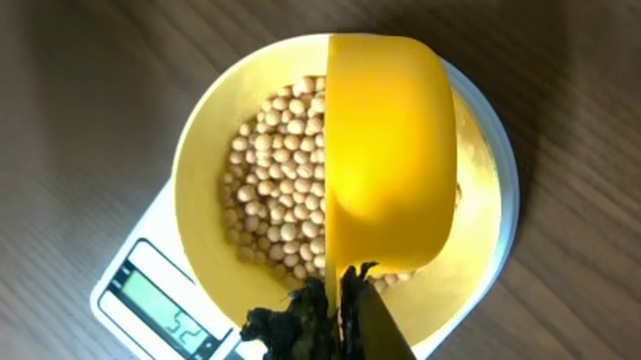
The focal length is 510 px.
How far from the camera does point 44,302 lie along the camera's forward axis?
0.31 metres

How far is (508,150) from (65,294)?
0.26 m

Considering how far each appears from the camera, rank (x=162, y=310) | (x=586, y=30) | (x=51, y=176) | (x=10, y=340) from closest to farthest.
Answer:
(x=586, y=30), (x=162, y=310), (x=51, y=176), (x=10, y=340)

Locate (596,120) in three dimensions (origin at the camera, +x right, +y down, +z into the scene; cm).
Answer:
(13.0, -2.8, 23.8)

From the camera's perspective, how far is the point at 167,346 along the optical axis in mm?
278

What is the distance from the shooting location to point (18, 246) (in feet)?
1.01

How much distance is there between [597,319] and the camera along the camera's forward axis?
25.0 cm

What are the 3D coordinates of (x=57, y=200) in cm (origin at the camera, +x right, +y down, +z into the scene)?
(-15.4, 1.2, 29.8)

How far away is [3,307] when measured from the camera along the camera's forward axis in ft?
1.03

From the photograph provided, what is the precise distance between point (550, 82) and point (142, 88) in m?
0.21

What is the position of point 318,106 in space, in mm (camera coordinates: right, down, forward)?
(-1, -30, 206)

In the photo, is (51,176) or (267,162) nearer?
(267,162)

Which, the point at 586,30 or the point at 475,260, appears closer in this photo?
the point at 475,260

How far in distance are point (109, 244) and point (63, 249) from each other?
30 mm

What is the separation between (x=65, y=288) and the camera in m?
0.30

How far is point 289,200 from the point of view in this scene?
0.718 feet

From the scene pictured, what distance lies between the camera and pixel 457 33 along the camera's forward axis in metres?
0.24

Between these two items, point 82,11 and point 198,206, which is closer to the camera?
point 198,206

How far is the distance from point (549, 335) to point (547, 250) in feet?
0.14

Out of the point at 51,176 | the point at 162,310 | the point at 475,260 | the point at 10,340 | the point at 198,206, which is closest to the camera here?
the point at 475,260

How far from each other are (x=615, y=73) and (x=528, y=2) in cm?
5.2

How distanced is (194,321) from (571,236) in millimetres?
193

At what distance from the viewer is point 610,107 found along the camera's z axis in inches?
9.28
